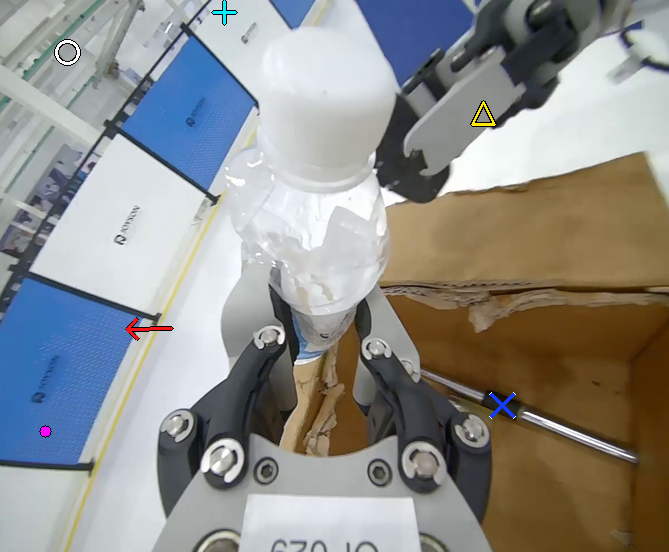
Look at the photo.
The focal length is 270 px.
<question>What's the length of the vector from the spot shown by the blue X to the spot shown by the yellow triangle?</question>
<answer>25 cm</answer>
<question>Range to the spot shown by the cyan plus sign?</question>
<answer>282 cm</answer>
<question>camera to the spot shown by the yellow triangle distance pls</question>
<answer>15 cm</answer>
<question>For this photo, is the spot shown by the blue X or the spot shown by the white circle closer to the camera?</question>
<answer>the spot shown by the blue X</answer>
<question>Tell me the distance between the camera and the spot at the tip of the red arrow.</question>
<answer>223 cm</answer>
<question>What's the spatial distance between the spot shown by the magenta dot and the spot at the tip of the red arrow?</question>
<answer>96 cm</answer>
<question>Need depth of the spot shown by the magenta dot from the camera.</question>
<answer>178 cm</answer>
